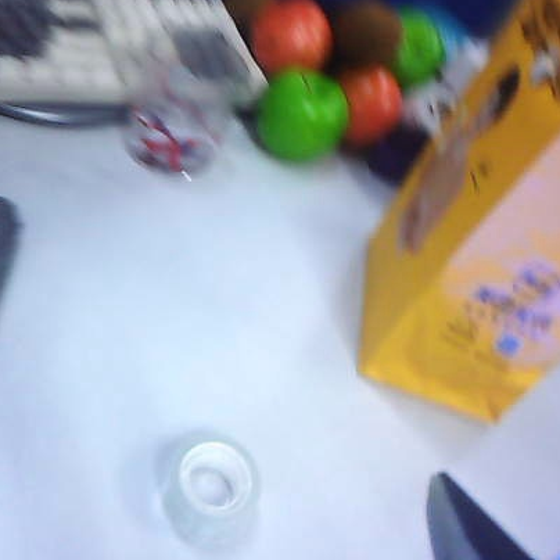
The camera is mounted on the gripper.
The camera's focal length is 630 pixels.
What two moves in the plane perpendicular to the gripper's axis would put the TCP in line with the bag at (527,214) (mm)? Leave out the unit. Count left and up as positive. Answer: (-144, -64)
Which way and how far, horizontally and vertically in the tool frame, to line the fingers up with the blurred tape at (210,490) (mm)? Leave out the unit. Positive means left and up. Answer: (11, -191)
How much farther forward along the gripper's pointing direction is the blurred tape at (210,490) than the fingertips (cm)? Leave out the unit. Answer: 15.0
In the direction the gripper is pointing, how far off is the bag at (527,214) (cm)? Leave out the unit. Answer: 21.1
